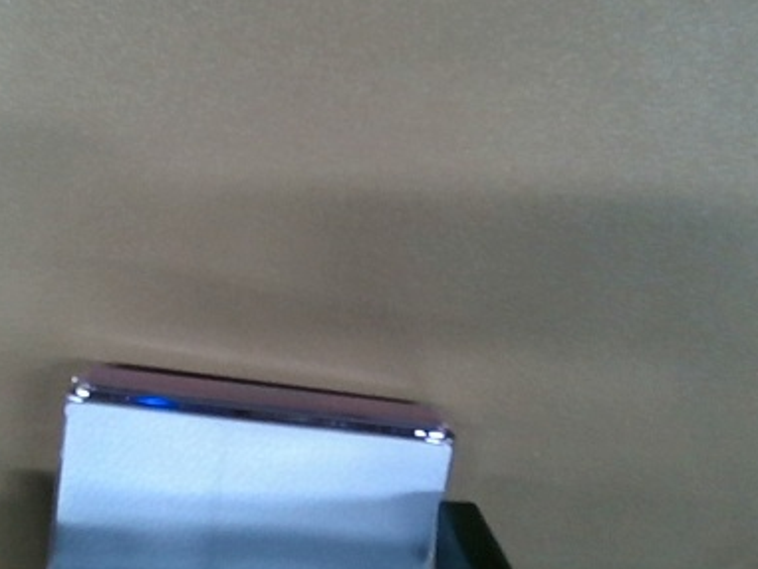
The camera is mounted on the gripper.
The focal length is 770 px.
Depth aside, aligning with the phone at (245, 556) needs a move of 0.6 cm to the right and 0.1 cm down.
